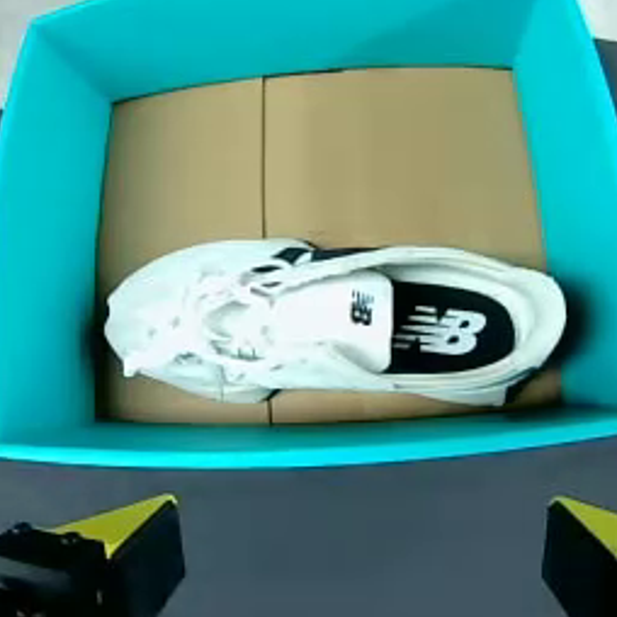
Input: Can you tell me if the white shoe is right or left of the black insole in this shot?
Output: left
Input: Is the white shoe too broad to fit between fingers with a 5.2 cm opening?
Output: yes
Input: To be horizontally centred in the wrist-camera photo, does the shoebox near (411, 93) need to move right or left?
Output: left
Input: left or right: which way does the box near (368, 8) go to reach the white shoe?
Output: left
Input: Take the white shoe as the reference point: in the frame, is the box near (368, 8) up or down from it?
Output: up
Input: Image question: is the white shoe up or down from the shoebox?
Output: down
